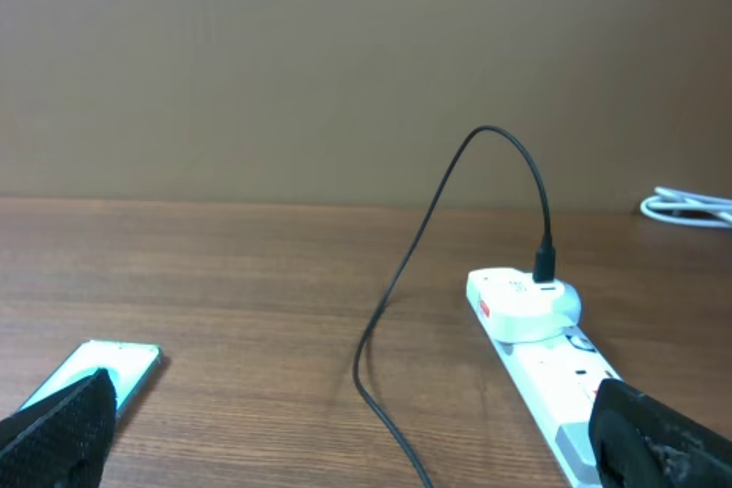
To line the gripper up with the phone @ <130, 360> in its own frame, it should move 16.7 cm to the left and 17.6 cm down.
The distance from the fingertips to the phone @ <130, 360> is 32.4 cm.
